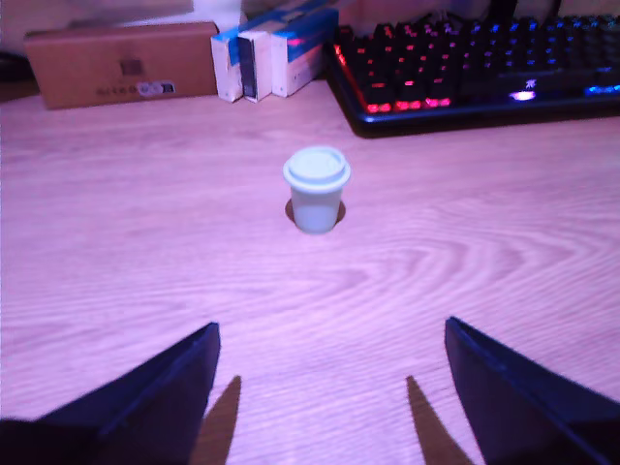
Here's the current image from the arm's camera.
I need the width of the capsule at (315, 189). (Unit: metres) That'd be about 0.031 metres.
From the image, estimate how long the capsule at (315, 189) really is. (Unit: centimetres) Best guess, 4.8 centimetres.
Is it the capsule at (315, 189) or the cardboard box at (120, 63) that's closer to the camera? The capsule is closest.
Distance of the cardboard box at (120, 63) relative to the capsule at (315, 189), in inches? approx 9.0 inches
